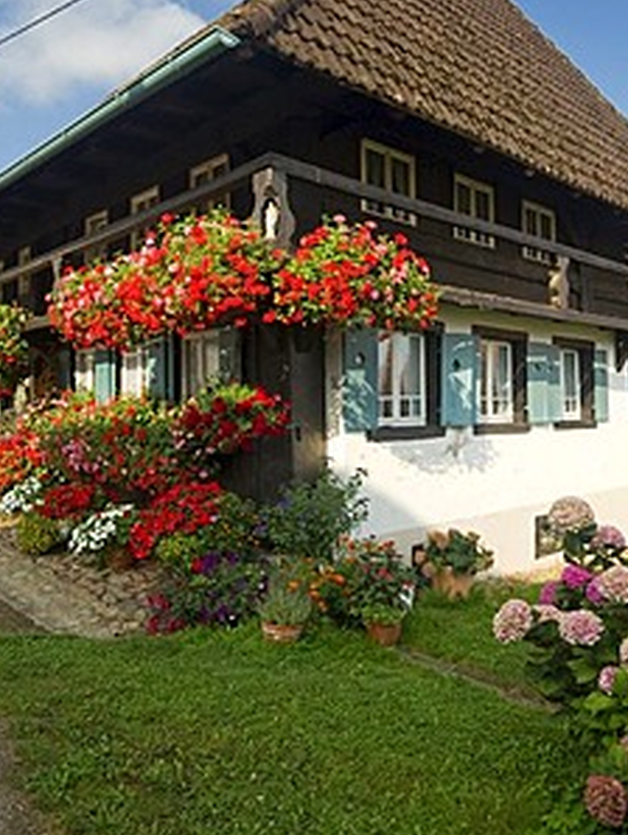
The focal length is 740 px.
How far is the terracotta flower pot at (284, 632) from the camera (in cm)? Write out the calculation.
Edges: (261, 629), (303, 633)
Actual size: about 32.7 cm
Size in the image = sqrt((303 - 261)^2 + (633 - 629)^2) = 42 px
Distance = focal length * actual size / size in the image = 740 * 32.7 / 42 = 576.1 cm
